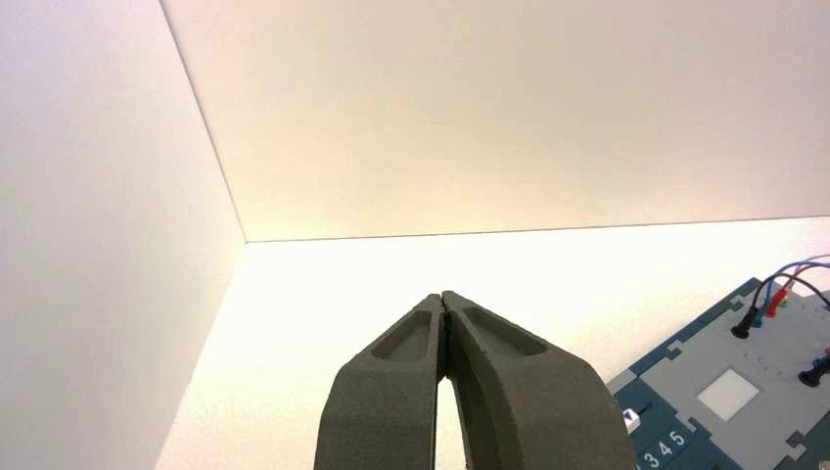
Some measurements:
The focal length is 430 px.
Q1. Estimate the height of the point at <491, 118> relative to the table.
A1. Relative to the table, the height of the point at <491, 118> is 18.0 cm.

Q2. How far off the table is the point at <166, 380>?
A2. The point at <166, 380> is 3.6 cm above the table.

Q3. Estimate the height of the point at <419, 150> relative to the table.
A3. Measured up from the table, the point at <419, 150> is at 14.1 cm.

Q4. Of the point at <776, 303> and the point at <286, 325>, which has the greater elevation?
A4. The one that's higher is the point at <776, 303>.

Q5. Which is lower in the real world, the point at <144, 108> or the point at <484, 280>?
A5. Of the point at <144, 108> and the point at <484, 280>, the point at <484, 280> is lower.

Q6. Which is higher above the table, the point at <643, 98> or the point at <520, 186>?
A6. Of the point at <643, 98> and the point at <520, 186>, the point at <643, 98> is higher.

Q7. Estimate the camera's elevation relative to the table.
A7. The lens's height over the table is 42.2 cm.

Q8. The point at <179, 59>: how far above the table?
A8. The point at <179, 59> is 26.5 cm above the table.

